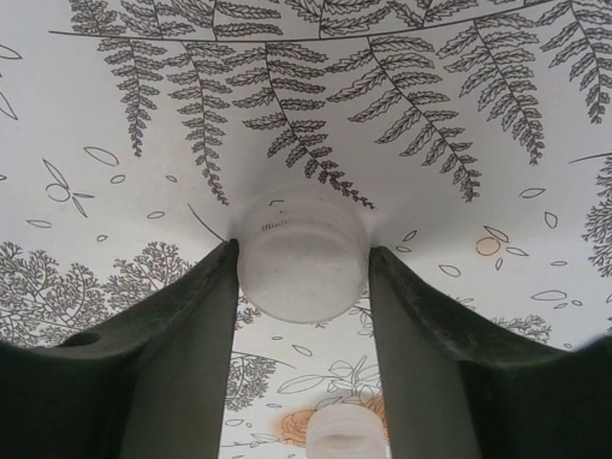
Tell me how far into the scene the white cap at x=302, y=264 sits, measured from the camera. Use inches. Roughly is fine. 5 inches.
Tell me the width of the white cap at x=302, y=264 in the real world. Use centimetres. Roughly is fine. My estimate is 4 centimetres.
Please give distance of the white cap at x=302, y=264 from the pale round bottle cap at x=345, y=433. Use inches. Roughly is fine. Looks like 4 inches.
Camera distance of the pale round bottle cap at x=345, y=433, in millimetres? Its depth is about 203 millimetres.
